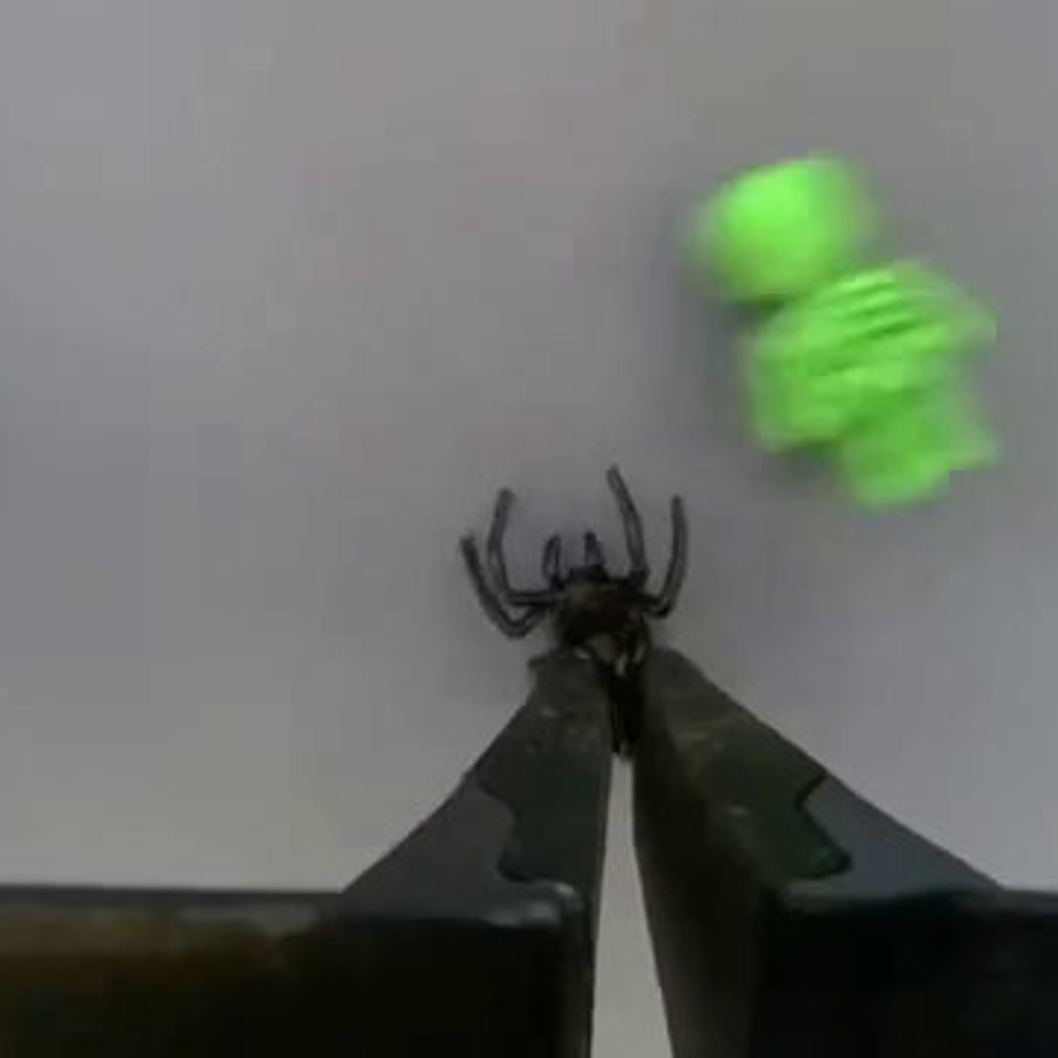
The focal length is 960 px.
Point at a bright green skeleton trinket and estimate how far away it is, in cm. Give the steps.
Position in the image: (868, 336)
Opposite edges: (806, 161), (910, 501)
Size in pixels = sqrt((910 - 806)^2 + (501 - 161)^2) = 356 px
Actual size ≈ 3.4 cm
Depth = focal length * actual size / size in pixels = 960 * 3.4 / 356 = 9.2 cm
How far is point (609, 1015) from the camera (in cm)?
12.1
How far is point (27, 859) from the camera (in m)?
0.12
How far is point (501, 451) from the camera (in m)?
0.10
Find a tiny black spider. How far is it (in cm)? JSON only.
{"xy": [601, 606], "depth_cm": 10.6}
